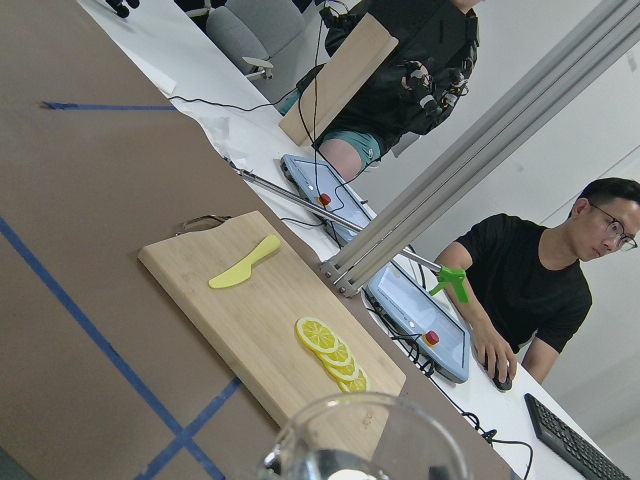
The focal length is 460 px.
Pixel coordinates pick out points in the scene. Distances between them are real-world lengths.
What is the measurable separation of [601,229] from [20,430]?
1.470m

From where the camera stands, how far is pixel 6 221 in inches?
16.49

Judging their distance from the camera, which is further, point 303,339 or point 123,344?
point 303,339

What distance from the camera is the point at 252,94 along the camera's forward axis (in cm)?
141.0

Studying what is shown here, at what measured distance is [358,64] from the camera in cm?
124.9

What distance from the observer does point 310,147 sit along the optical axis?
1.425 m

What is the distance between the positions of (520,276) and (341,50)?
901mm

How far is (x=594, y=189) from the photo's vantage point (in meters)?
1.412

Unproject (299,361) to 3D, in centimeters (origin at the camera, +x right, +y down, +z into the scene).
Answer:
(-2.5, 14.1, 53.0)

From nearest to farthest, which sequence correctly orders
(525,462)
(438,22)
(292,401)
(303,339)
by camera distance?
(292,401) < (303,339) < (525,462) < (438,22)

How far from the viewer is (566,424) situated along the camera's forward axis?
1.250m

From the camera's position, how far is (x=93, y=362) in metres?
0.384

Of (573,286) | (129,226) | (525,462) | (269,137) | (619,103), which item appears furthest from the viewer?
(619,103)

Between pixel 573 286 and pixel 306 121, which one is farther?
pixel 573 286

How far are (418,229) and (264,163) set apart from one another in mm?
573

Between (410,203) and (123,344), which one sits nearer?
(123,344)

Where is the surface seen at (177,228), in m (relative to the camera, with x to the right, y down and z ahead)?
(-0.178, -0.012, 0.574)

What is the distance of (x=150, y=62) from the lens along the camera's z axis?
3.568ft

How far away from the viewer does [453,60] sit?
1.178 meters

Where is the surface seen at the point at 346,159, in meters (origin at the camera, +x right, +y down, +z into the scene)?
(0.085, -0.266, 1.560)

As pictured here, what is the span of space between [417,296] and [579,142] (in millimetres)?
1635

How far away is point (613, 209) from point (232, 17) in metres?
1.968

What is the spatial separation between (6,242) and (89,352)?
0.125 meters
